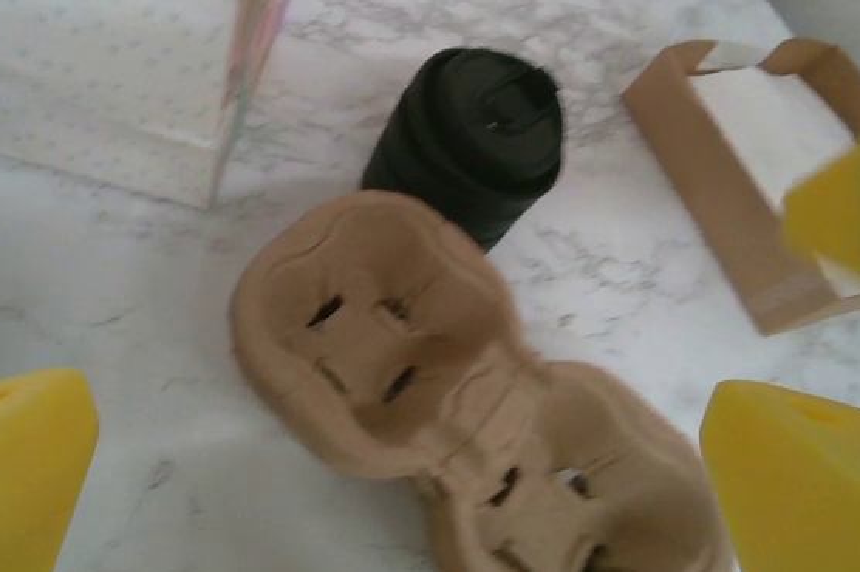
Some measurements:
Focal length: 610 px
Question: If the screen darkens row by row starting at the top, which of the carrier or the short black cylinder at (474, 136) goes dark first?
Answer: The short black cylinder.

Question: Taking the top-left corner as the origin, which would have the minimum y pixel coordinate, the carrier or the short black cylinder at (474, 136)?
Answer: The short black cylinder.

